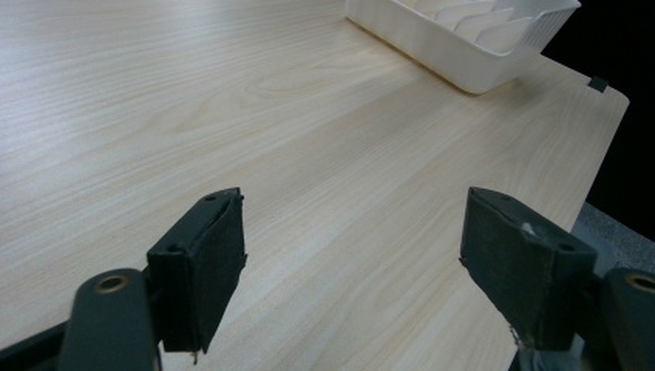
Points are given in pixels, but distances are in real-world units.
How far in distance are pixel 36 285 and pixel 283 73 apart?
24.3 cm

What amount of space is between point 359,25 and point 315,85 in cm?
17.5

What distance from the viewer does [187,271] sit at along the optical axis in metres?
0.065

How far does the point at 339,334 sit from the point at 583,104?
0.429 meters

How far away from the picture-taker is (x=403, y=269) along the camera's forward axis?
0.198 m

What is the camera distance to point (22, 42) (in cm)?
27.1

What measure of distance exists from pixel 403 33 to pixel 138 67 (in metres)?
0.273

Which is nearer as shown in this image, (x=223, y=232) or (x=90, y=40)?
(x=223, y=232)

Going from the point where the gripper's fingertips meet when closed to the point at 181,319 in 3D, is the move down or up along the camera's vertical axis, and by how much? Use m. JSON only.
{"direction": "down", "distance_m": 0.020}

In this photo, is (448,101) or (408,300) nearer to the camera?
(408,300)

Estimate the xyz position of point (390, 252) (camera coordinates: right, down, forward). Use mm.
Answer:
(38, 41, 204)

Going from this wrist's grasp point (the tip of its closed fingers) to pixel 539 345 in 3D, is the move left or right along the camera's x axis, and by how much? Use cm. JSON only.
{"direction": "right", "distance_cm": 3.5}

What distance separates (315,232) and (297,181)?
4.2cm

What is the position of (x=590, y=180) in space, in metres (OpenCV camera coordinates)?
(0.237, -0.005, 0.299)

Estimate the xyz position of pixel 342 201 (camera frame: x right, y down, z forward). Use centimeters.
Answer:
(1.0, 1.1, 22.4)

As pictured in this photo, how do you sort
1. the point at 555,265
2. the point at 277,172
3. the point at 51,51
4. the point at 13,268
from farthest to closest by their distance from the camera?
the point at 51,51, the point at 277,172, the point at 13,268, the point at 555,265

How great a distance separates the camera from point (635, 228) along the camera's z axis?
98.7 cm

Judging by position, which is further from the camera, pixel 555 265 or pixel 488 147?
pixel 488 147

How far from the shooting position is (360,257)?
7.79 inches

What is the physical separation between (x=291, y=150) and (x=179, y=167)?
0.252ft

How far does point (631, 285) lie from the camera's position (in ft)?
0.198

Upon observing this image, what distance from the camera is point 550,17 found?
315 millimetres

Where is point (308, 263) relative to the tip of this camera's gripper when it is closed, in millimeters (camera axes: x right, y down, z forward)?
(-21, 36, 75)

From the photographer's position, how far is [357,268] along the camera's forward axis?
0.192 meters

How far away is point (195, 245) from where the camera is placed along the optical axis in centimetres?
6.8

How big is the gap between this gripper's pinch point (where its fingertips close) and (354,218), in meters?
0.104

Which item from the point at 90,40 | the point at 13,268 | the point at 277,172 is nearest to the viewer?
the point at 13,268
